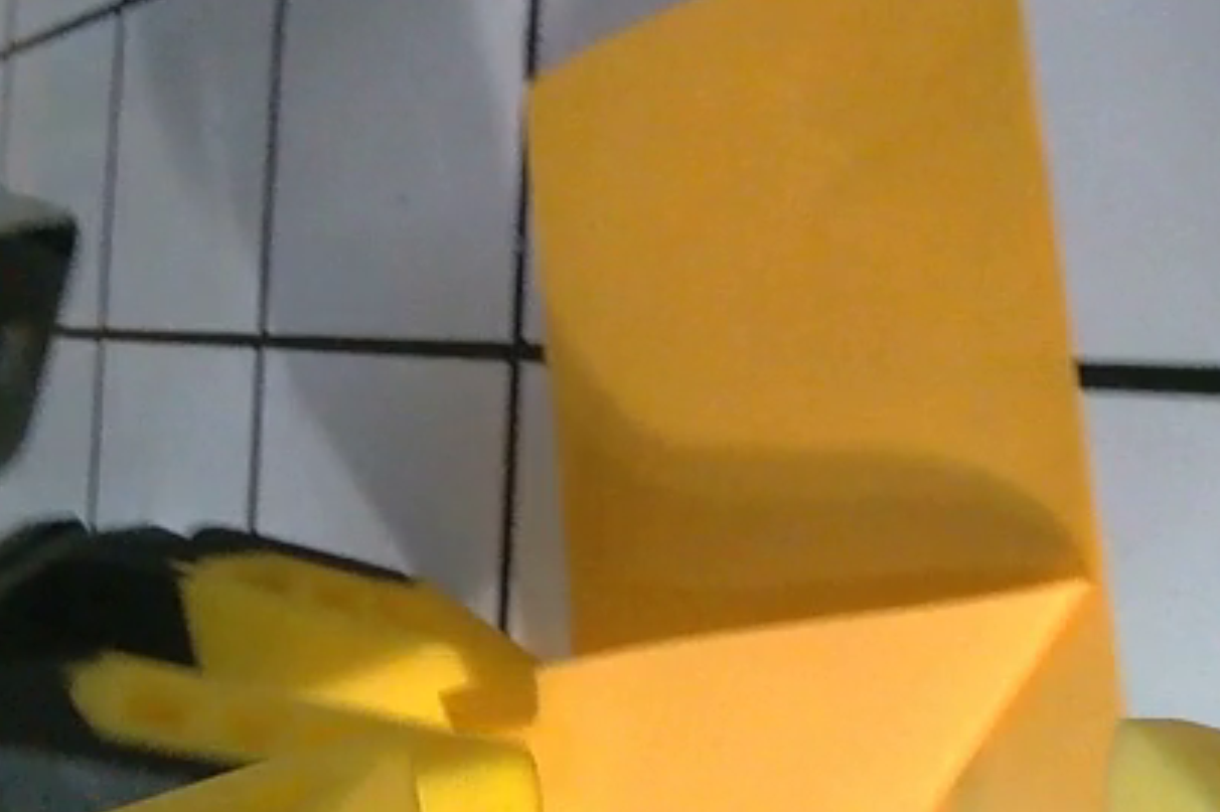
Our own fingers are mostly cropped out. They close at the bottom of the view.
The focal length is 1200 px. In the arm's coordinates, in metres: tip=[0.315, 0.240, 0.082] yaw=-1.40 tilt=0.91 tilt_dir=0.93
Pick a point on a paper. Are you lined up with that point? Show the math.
Paper: pixel (789, 312)
Where the gripper would land if lowered vertically: (1132, 694)
Error right in the picture: about -0.049 m
Error up in the picture: about 0.053 m
Picture right, in the arm's axes = (cos(yaw), sin(yaw)) = (cos(-1.40), sin(-1.40)) = (0.170, -0.985)
Picture up, in the arm's axes = (-sin(yaw), cos(yaw)) = (0.985, 0.170)
Move = error right * picture right + error up * picture up = -0.049 * (0.170, -0.985) + 0.053 * (0.985, 0.170) = (0.044, 0.057) m
Target = tip + move = (0.315, 0.240) + (0.044, 0.057) = (0.359, 0.297) m
Distance to move = sqrt(0.044^2 + 0.057^2) = 0.072 m
Lined up (within 0.02 m)? 0.072 >= 0.02, so no
